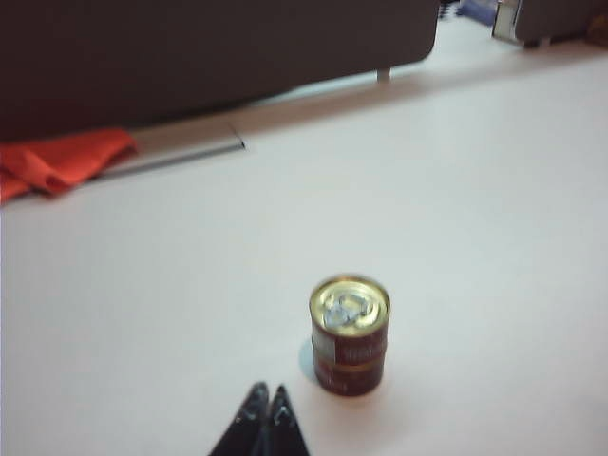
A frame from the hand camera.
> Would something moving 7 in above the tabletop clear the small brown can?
yes
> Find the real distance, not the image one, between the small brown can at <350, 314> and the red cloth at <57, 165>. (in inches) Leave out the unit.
18.9
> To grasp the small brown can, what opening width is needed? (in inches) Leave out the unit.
1.9
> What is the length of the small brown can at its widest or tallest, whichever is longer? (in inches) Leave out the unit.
3.3
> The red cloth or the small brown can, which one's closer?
small brown can
